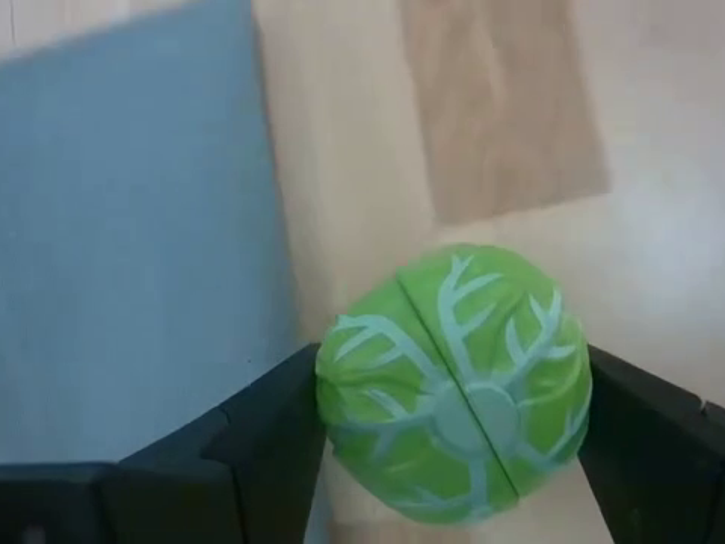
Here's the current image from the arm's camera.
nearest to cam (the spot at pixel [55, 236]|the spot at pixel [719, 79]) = the spot at pixel [719, 79]
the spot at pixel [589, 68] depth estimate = 5.0 inches
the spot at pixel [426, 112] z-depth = 5.5 inches
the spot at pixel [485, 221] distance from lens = 5.2 inches
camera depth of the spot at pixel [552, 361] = 3.1 inches
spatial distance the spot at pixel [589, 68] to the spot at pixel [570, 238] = 1.8 inches
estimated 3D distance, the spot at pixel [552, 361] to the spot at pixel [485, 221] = 2.3 inches
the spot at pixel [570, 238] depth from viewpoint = 4.9 inches
